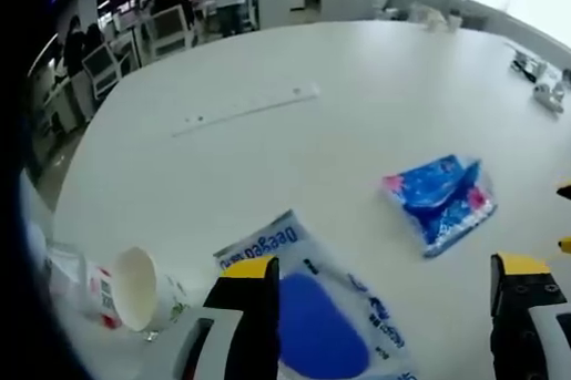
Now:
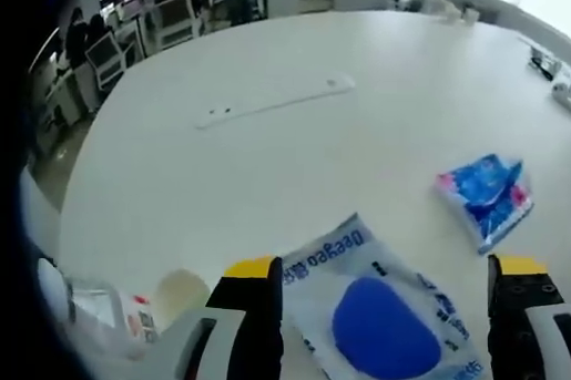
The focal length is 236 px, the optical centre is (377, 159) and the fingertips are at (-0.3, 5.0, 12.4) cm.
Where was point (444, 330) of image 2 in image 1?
[374, 336]
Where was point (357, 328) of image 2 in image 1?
[288, 324]
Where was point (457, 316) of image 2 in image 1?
[390, 322]
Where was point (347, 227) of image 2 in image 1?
[281, 223]
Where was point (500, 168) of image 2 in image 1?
[458, 169]
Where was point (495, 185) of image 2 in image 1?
[448, 186]
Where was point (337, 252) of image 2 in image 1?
[270, 246]
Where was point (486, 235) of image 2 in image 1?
[434, 238]
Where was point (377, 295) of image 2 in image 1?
[308, 293]
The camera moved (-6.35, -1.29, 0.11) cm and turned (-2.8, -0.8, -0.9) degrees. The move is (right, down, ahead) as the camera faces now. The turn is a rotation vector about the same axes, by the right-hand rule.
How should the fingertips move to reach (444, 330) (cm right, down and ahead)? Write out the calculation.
Match in image 1: (374, 336)
Lens distortion: too large to triangulate
Estimated depth ≈ 17.2 cm
Right of the camera ≈ 6.2 cm
Down from the camera ≈ 16.0 cm
From the fingertips = (right, down, depth) - fingertips = (6.2, 16.0, 17.2) - (-0.3, 5.0, 12.4) = (6.5, 11.0, 4.8) cm
Between the fingers? no
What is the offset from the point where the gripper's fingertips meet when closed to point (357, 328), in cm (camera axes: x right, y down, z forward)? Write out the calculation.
Match in image 1: (288, 324)
Lens distortion: too large to triangulate
Estimated depth ≈ 16.4 cm
Right of the camera ≈ -1.7 cm
Down from the camera ≈ 14.5 cm
From the fingertips = (right, down, depth) - fingertips = (-1.7, 14.5, 16.4) - (-0.3, 5.0, 12.4) = (-1.4, 9.5, 4.0) cm
Between the fingers? no
